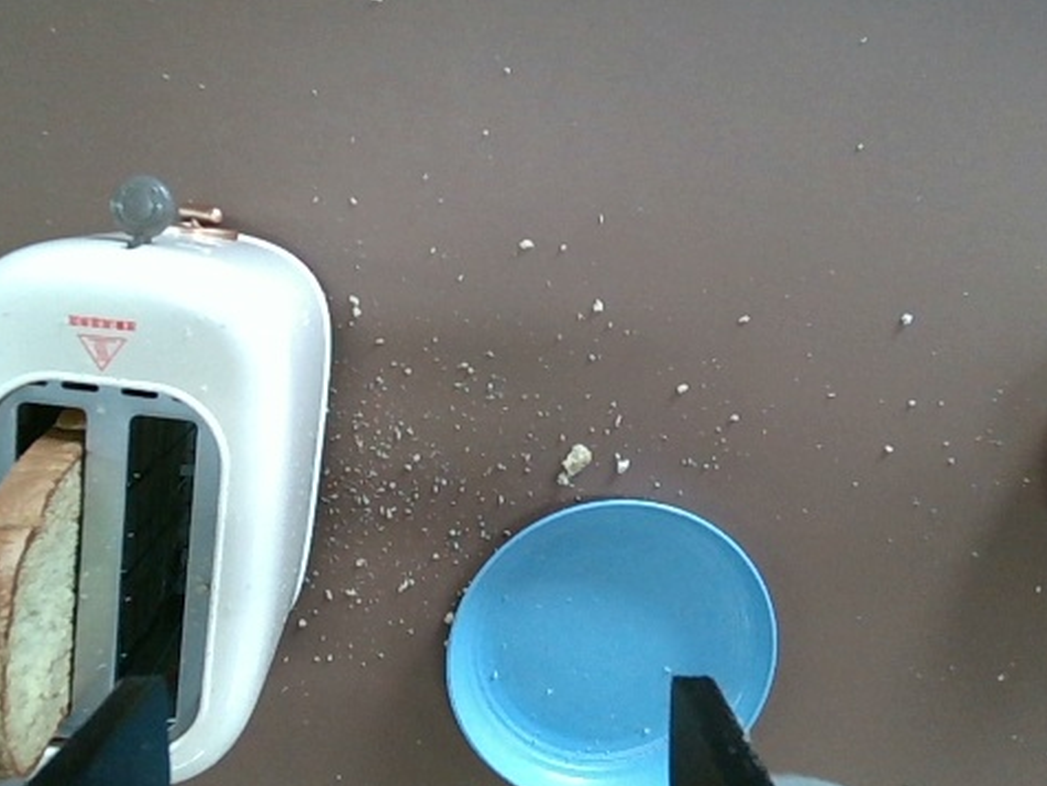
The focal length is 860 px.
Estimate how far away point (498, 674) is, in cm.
51.8
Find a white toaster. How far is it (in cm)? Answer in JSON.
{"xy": [128, 366], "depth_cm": 31.2}
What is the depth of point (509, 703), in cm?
52.2
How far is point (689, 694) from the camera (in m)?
0.141
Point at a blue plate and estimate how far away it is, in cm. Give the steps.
Pixel: (612, 652)
Edge pixels: (479, 757), (738, 545)
Span in the image = √((738 − 479)² + (757 − 545)²) = 335 px
Real span ≈ 19.9 cm
Distance from the camera = focal length × real span ÷ span in the image = 860 × 19.9 ÷ 335 = 51.1 cm
